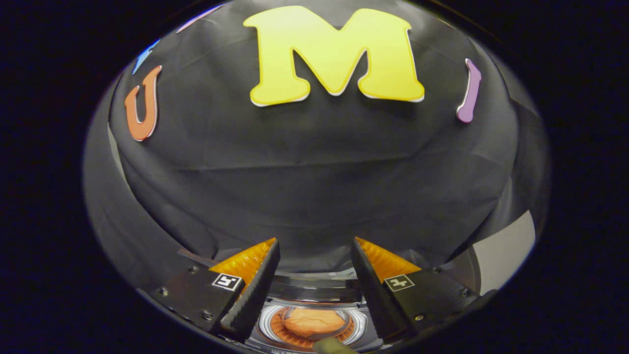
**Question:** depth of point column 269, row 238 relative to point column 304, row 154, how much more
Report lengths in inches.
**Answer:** Depth difference is 10.0 in.

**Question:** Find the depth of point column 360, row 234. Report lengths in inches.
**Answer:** About 24.4 in.

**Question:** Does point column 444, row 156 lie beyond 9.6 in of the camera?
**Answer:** Yes

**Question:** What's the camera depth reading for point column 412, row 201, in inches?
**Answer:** 20.1 in, roughly.

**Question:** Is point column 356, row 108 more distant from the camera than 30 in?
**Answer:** No

